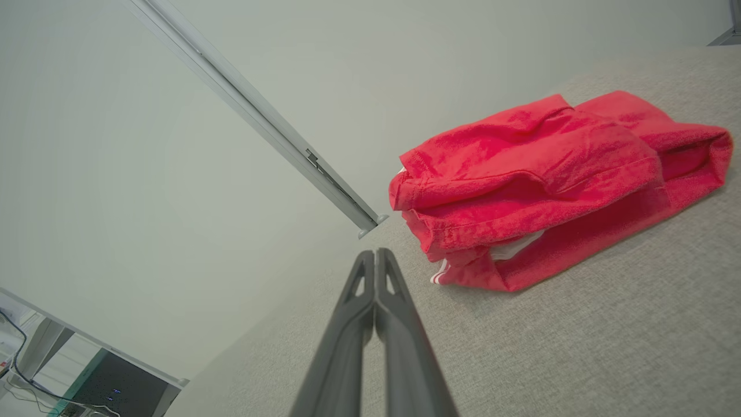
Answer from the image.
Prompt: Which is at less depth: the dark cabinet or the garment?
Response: Should be the garment.

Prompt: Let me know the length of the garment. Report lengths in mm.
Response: Around 181 mm long.

